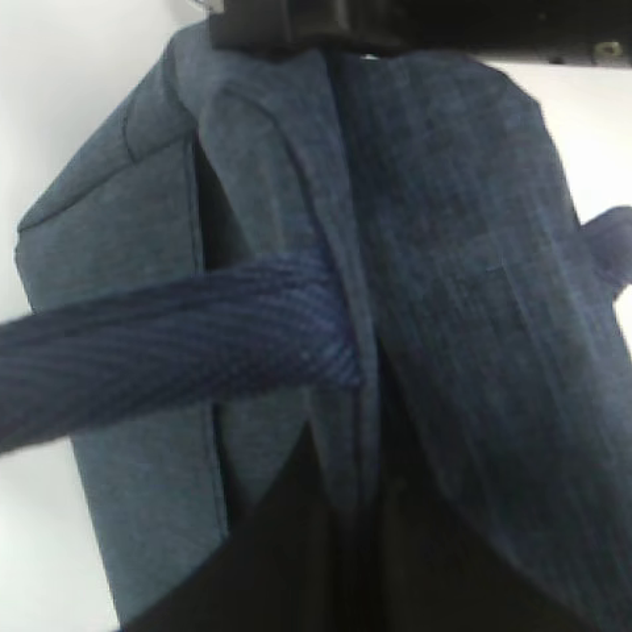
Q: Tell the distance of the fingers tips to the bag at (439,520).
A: ~1.5 in
